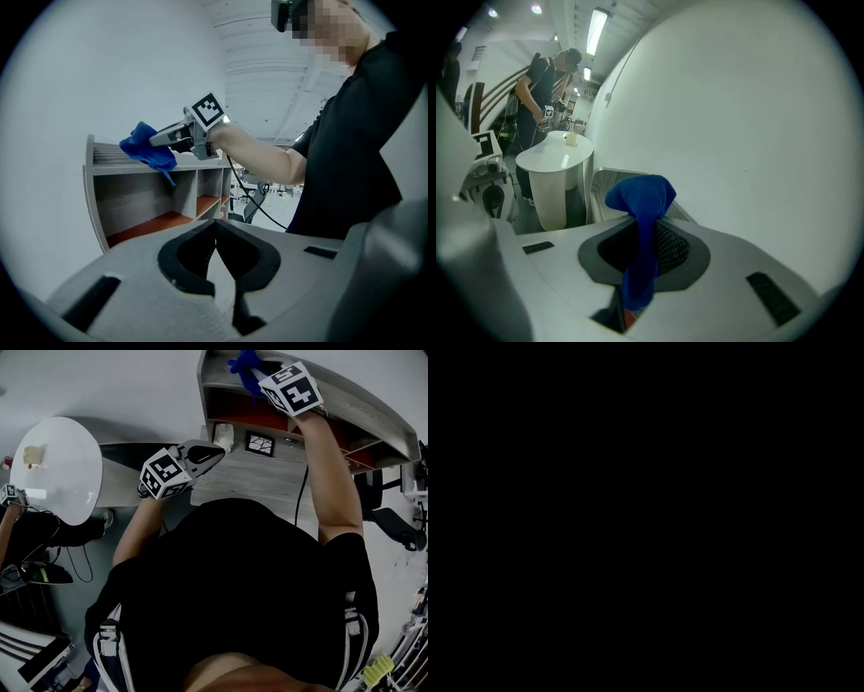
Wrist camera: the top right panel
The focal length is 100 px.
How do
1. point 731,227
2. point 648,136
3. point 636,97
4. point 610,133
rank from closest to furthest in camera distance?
point 731,227
point 648,136
point 636,97
point 610,133

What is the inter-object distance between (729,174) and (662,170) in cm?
14.3

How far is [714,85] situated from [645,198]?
0.250 metres

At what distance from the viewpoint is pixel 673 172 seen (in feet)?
0.702

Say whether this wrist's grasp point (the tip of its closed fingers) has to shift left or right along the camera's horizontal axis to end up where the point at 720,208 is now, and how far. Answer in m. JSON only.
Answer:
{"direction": "right", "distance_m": 0.120}

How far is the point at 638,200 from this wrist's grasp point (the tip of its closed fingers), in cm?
2.0

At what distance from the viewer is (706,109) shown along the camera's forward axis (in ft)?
0.540

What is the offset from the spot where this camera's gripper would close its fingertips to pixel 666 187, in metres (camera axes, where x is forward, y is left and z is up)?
(0.006, -0.027, 0.031)

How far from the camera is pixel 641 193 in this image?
10.4 cm

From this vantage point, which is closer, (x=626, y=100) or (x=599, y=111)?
(x=626, y=100)

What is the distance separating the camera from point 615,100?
0.698 metres

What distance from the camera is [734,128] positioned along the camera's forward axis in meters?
0.127

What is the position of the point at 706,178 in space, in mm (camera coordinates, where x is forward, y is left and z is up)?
(158, -100, -17)

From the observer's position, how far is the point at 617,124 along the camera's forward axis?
550mm

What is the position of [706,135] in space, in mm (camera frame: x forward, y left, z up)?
(164, -107, 60)

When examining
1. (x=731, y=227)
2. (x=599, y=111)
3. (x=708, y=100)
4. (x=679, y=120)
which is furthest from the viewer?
(x=599, y=111)

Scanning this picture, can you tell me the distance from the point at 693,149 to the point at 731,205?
118 mm

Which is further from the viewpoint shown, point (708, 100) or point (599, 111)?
point (599, 111)

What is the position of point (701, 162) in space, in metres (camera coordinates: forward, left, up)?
(0.170, -0.094, 0.010)

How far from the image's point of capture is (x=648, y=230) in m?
0.094

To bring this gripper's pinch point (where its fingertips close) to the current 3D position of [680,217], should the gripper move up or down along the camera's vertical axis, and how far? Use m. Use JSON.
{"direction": "down", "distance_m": 0.038}

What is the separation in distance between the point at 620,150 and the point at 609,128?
1.129ft

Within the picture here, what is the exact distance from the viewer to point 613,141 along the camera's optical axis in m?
0.565

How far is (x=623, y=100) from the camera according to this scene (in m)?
0.534

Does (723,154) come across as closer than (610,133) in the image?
Yes

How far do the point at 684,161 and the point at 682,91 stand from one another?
18.6 centimetres

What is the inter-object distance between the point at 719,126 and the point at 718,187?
0.105 metres
